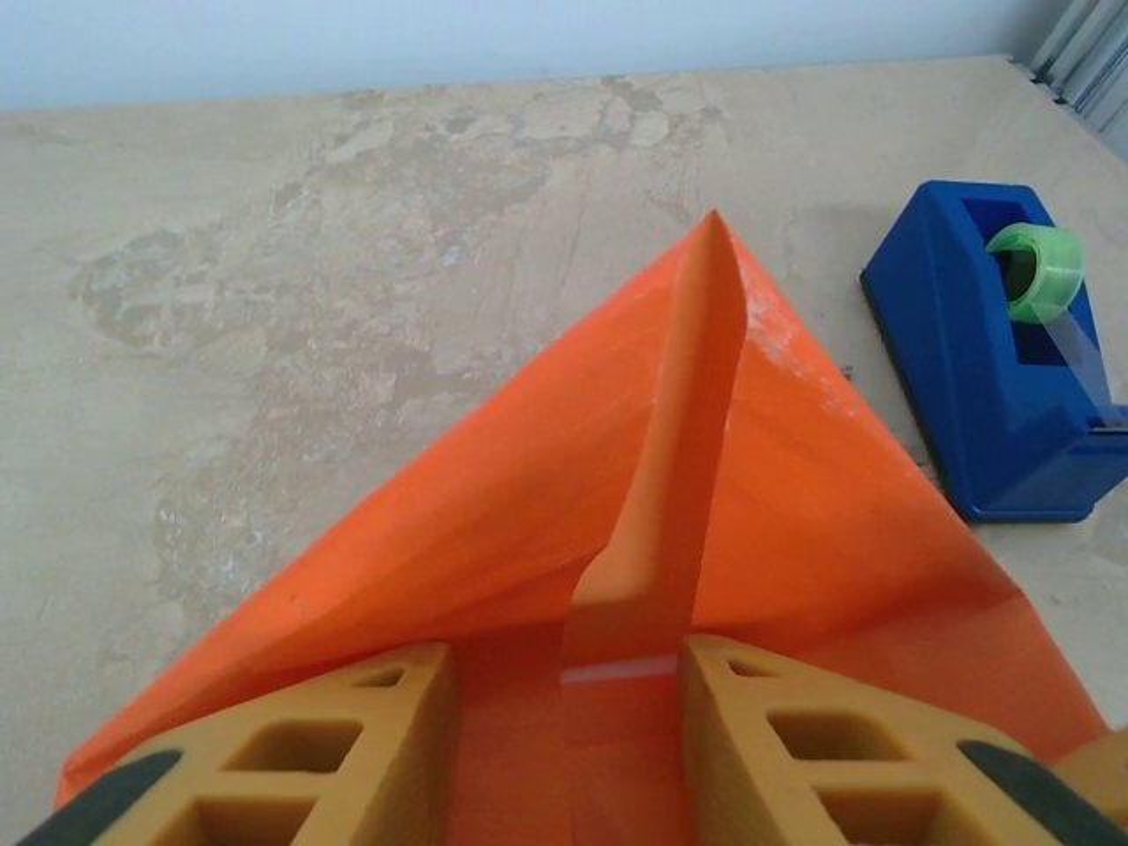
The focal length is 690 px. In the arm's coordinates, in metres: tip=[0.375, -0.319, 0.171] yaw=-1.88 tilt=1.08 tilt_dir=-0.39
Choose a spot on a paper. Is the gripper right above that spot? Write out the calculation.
Paper: at (776, 512)
Where the gripper would land: (562, 669)
Gap right in the picture ≈ 0.025 m
Gap up in the picture ≈ 0.014 m
Picture right, in the arm's axes = (cos(yaw), sin(yaw)) = (cos(-1.88), sin(-1.88)) = (-0.304, -0.953)
Picture up, in the arm's axes = (-sin(yaw), cos(yaw)) = (0.953, -0.304)
Move = gap right × picture right + gap up × picture up = 0.025 × (-0.304, -0.953) + 0.014 × (0.953, -0.304) = (0.006, -0.028) m
Goal = tip + move = (0.375, -0.319) + (0.006, -0.028) = (0.381, -0.347) m
Length of the move = √(0.006² + (-0.028)²) = 0.029 m
Lined up (within 0.02 m)? 0.029 ≥ 0.02, so no
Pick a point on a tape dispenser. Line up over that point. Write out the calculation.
Tape dispenser: at (998, 379)
Where the gripper would land: (562, 669)
Gap right in the picture ≈ 0.195 m
Gap up in the picture ≈ 0.149 m
Picture right, in the arm's axes = (cos(yaw), sin(yaw)) = (cos(-1.88), sin(-1.88)) = (-0.304, -0.953)
Picture up, in the arm's axes = (-sin(yaw), cos(yaw)) = (0.953, -0.304)
Move = gap right × picture right + gap up × picture up = 0.195 × (-0.304, -0.953) + 0.149 × (0.953, -0.304) = (0.083, -0.231) m
Goal = tip + move = (0.375, -0.319) + (0.083, -0.231) = (0.458, -0.550) m
Length of the move = √(0.083² + (-0.231)²) = 0.245 m
Lined up before the move (within 0.02 m)? 0.245 ≥ 0.02, so no
